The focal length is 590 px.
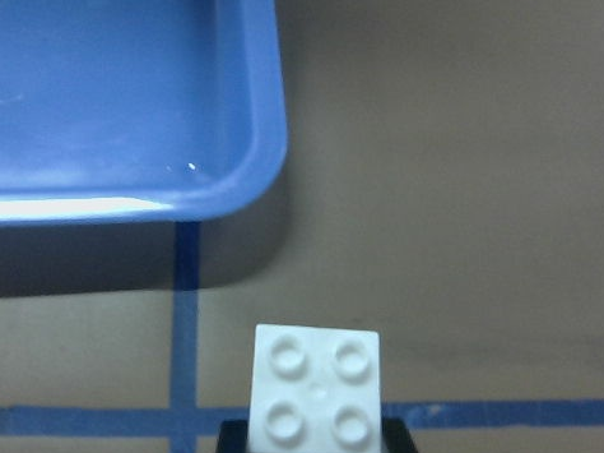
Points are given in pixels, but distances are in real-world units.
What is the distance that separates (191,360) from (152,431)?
0.095 ft

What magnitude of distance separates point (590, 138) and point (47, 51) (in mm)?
258

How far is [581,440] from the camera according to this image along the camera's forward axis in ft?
0.738

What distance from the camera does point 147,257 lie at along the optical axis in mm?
236

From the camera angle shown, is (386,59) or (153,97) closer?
(153,97)

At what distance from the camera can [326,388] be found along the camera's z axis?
0.141m

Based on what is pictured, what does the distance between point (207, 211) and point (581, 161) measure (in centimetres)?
17.8

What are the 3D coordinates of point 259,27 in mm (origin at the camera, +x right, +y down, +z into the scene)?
(-18, -85, 255)

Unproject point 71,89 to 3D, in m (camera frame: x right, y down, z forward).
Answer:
(-0.105, -0.062, 0.266)

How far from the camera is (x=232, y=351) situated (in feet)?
0.734

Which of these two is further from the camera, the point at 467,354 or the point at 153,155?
the point at 153,155

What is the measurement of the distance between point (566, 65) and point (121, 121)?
22.0cm

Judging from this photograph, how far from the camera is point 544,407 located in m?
0.229

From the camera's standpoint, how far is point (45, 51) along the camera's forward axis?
0.899ft

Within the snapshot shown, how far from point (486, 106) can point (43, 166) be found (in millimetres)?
204

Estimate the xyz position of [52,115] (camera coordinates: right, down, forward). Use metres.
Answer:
(-0.111, -0.049, 0.259)

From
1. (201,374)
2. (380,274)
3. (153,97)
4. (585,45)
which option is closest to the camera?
(201,374)

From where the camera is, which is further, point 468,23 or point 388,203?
point 468,23

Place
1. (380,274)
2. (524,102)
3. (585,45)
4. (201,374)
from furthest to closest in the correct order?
(585,45) → (524,102) → (380,274) → (201,374)

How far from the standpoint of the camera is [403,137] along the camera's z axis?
0.907ft

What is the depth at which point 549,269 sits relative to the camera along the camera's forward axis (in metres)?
0.255

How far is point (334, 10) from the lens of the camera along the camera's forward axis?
307 millimetres

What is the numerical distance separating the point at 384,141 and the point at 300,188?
4.7 centimetres
